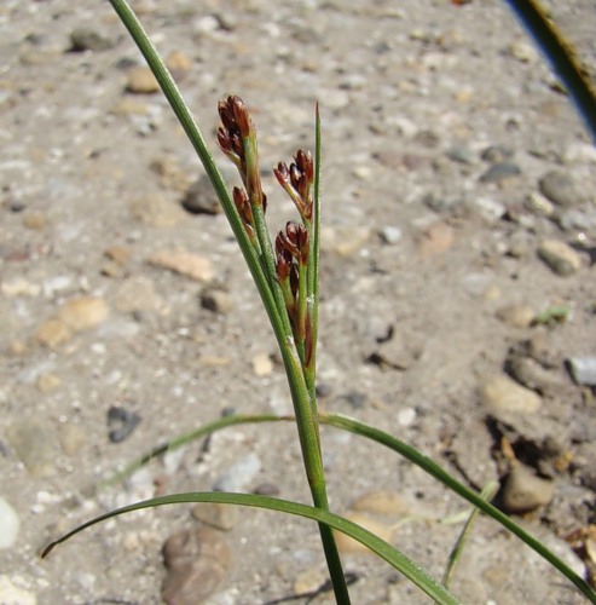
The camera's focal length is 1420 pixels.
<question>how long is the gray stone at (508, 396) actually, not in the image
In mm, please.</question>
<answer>15 millimeters</answer>
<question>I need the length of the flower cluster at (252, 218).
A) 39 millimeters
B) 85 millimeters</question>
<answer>A)</answer>
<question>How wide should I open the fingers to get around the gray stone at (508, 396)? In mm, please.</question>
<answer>9 millimeters</answer>
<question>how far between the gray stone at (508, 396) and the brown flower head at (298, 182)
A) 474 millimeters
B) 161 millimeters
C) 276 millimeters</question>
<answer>B)</answer>
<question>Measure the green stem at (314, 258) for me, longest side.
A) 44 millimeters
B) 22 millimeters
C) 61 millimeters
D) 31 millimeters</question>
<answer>A)</answer>
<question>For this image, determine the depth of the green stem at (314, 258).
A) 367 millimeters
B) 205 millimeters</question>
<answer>B)</answer>
